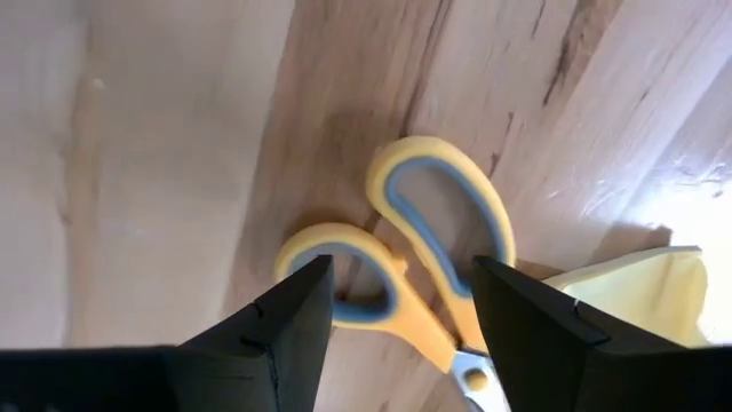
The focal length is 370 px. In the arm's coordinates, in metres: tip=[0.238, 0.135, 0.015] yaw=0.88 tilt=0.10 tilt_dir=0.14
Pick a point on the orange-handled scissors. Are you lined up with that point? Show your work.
Orange-handled scissors: pixel (437, 248)
Where the gripper would land: (399, 237)
Gap right in the image ≈ 0.014 m
Gap up in the image ≈ -0.006 m
Image right, in the arm's axes = (cos(yaw), sin(yaw)) = (cos(0.88), sin(0.88)) = (0.637, 0.771)
Image up, in the arm's axes = (-sin(yaw), cos(yaw)) = (-0.771, 0.637)
Move = gap right · image right + gap up · image up = 0.014 · (0.637, 0.771) + (-0.006) · (-0.771, 0.637) = (0.014, 0.007) m
New position = tip + move = (0.238, 0.135) + (0.014, 0.007) = (0.252, 0.142) m
Distance to move = √(0.014² + 0.007²) = 0.016 m
Lined up (within 0.02 m)? 0.016 < 0.02, so yes
